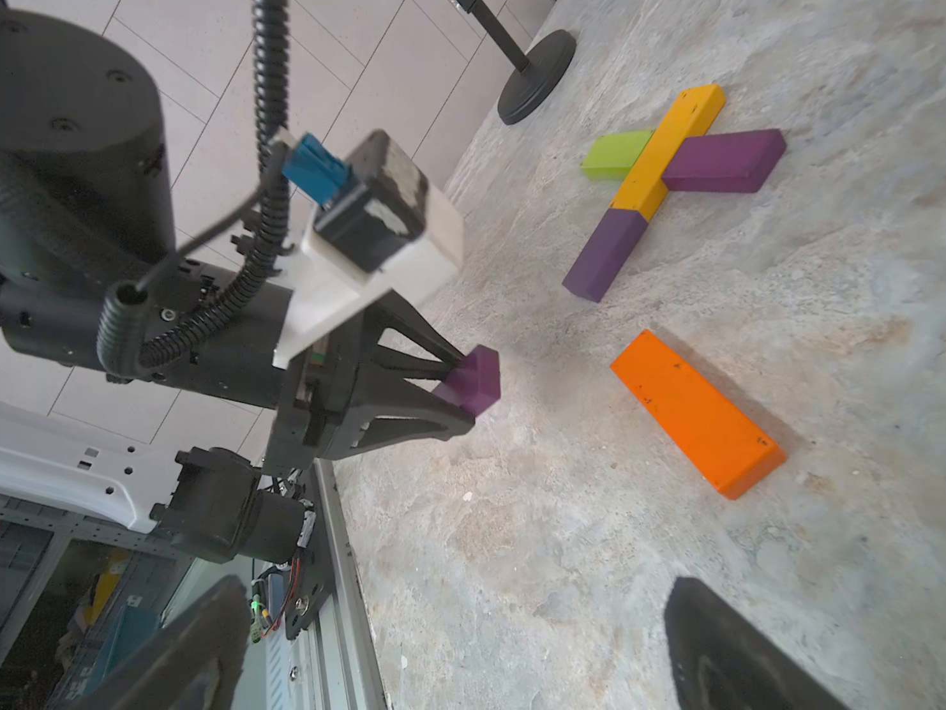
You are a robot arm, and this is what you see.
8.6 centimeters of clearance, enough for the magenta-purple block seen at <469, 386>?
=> Yes.
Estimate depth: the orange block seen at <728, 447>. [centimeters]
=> Maybe 18.5 centimeters.
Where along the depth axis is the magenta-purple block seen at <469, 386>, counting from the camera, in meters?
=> Approximately 0.254 meters.
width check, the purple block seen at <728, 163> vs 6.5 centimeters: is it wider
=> No.
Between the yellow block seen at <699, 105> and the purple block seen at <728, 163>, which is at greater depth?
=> The yellow block, I'd say.
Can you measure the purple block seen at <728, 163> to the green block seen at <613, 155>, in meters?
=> approx 0.104 meters
